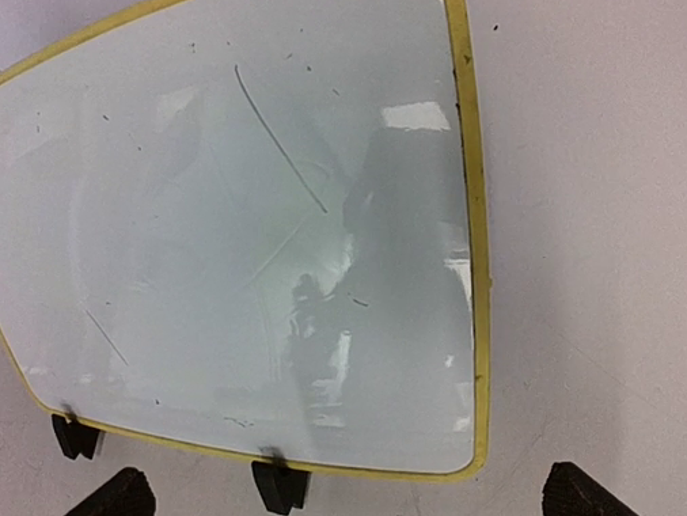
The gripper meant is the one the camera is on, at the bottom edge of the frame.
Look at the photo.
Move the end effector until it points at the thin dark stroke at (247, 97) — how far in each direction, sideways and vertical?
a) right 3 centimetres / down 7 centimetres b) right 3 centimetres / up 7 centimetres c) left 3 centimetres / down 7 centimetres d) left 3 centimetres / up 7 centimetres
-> d
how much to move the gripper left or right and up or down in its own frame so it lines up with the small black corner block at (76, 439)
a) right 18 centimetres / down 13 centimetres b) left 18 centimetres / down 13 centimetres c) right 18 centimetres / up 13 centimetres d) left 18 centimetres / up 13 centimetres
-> b
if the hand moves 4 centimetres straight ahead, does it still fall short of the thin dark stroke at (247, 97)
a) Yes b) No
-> a
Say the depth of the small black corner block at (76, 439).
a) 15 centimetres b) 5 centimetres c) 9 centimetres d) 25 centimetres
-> d
